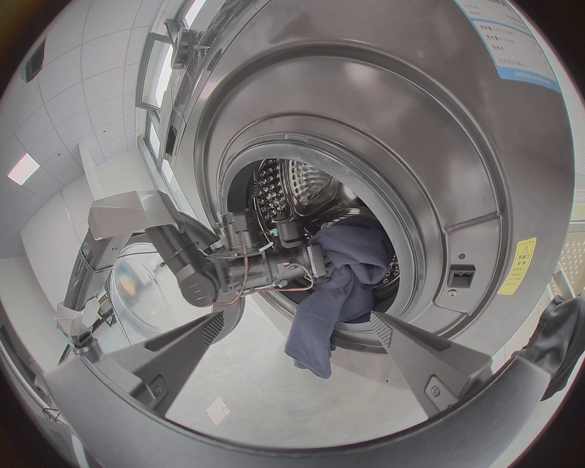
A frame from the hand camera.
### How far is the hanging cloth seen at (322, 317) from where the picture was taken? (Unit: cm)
24.1

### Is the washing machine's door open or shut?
Open

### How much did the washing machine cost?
I can't tell its price from the photo.

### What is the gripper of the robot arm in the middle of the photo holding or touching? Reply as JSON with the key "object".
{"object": "dark blue cloth"}

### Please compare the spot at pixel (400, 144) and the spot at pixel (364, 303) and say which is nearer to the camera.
spot at pixel (400, 144)

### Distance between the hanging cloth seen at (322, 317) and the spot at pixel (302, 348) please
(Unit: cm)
8.8

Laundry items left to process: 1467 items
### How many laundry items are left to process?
1467 items

